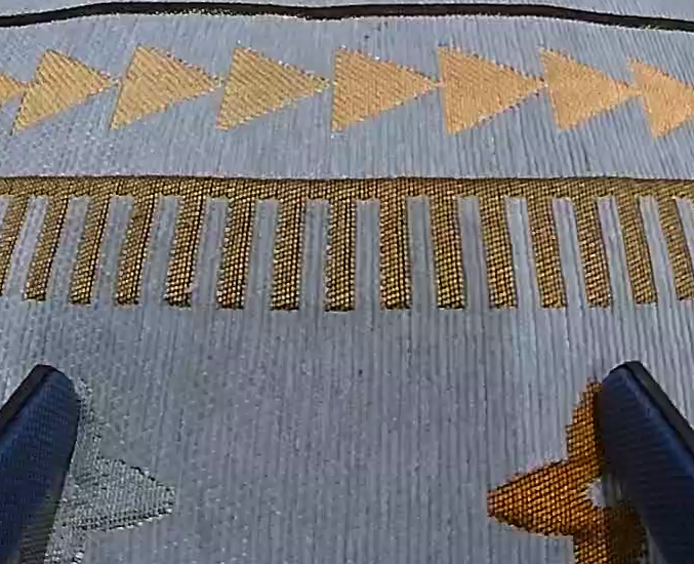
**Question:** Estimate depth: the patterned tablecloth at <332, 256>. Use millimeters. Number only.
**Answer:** 126

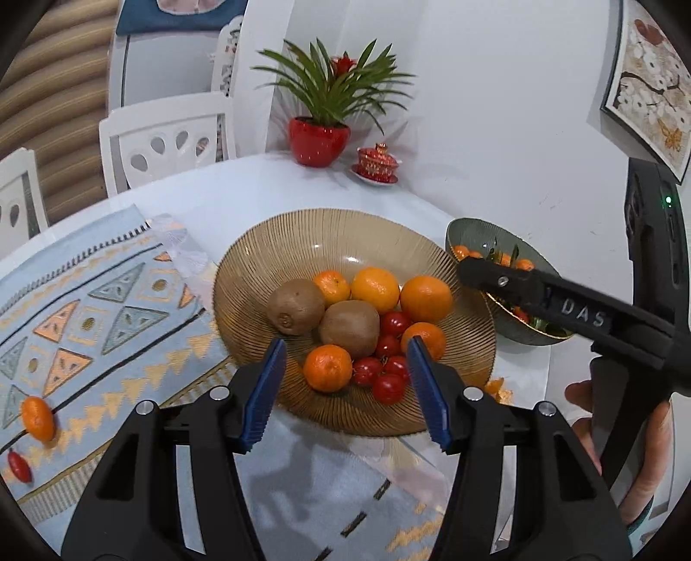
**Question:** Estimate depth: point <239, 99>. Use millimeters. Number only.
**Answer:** 612

